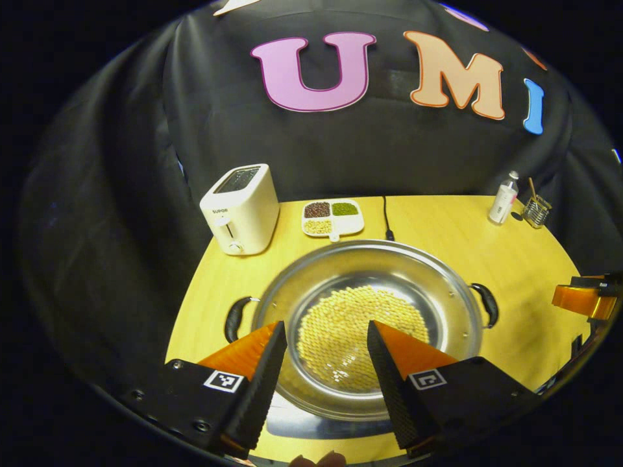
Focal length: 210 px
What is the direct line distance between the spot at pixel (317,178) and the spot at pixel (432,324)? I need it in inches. 19.5 inches
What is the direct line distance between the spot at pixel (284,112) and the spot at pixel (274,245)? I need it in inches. 14.9 inches
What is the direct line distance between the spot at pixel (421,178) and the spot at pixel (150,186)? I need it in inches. 31.8 inches
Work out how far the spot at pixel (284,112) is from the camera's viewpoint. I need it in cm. 43.7 centimetres
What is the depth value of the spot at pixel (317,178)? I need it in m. 0.571 metres
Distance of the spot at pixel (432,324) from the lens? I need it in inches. 9.0 inches
